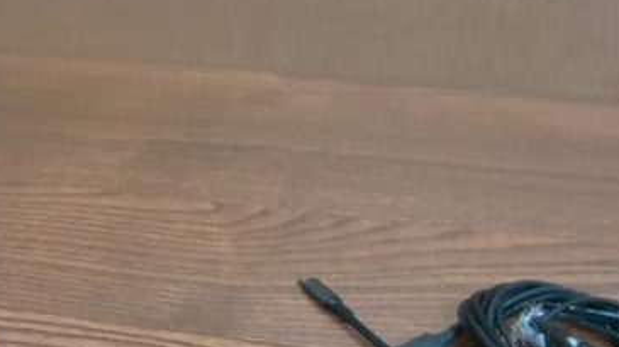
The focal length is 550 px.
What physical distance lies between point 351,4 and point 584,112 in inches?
10.40

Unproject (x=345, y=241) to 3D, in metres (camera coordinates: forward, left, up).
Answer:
(0.384, -0.023, -0.046)

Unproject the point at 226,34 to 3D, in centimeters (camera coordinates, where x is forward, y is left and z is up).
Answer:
(59.6, 9.2, 15.4)

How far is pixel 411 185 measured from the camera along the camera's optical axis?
17.70 inches

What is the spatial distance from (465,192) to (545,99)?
0.763ft

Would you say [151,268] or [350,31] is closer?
[151,268]

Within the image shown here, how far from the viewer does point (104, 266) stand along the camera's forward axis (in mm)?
339

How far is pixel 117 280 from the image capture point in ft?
1.084

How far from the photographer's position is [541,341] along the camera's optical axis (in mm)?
93

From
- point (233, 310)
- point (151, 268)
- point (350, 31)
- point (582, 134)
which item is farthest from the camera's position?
point (350, 31)

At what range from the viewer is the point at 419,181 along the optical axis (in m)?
0.456

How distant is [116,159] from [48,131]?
0.085 metres

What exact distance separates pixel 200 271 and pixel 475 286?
0.172m

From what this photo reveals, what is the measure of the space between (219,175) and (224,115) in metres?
0.106

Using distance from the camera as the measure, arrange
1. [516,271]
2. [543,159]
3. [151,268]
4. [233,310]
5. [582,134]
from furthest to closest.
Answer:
1. [582,134]
2. [543,159]
3. [516,271]
4. [151,268]
5. [233,310]

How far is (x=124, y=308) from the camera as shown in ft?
1.024

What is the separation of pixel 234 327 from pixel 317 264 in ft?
0.244

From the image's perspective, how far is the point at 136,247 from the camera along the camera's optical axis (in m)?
0.355

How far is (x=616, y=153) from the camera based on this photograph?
0.527 meters

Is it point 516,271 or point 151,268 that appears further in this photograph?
point 516,271

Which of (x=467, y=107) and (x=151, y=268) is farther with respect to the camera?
(x=467, y=107)

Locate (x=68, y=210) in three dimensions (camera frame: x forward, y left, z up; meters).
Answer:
(0.380, 0.173, -0.027)

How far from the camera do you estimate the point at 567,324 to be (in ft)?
1.095
